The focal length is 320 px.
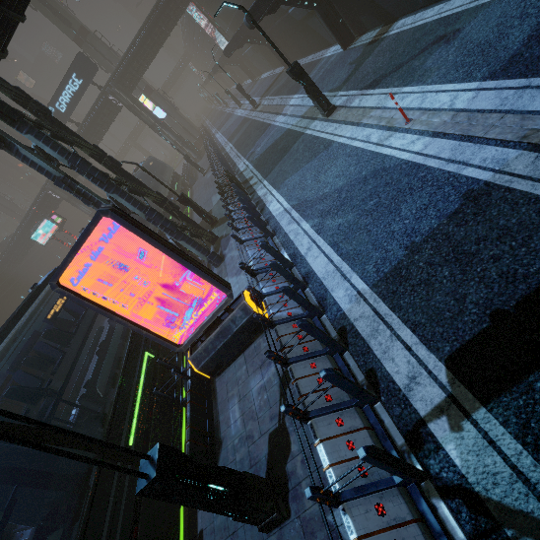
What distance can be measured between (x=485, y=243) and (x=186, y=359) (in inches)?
320

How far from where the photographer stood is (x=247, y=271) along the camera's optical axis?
349 inches

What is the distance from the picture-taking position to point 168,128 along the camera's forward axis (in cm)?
3748

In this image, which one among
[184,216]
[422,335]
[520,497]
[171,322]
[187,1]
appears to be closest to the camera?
[520,497]

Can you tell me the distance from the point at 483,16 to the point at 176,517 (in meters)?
15.1

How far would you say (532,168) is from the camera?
547 cm

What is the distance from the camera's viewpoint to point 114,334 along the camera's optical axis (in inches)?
379

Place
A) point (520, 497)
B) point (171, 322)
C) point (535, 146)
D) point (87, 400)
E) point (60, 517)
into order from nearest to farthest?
point (520, 497), point (535, 146), point (60, 517), point (87, 400), point (171, 322)

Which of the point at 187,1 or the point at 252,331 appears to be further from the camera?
the point at 187,1

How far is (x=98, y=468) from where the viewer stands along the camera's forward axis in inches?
239

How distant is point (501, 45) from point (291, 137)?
9.71 meters

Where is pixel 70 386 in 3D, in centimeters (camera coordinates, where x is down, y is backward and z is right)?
(648, -1669, -1105)

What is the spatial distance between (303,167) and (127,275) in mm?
8622

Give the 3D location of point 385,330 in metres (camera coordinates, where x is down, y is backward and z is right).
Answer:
(1.10, -5.69, 2.06)

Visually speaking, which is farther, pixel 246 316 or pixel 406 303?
pixel 246 316

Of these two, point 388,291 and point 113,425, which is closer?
point 388,291

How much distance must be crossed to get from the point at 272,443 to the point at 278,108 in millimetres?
21883

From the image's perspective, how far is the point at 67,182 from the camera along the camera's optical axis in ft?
36.3

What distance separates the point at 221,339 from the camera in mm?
8300

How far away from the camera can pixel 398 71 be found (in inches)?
449

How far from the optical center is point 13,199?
2822 inches

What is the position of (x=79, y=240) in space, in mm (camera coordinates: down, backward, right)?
(-607, -6595, -4073)

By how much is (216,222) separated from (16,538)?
16.5m
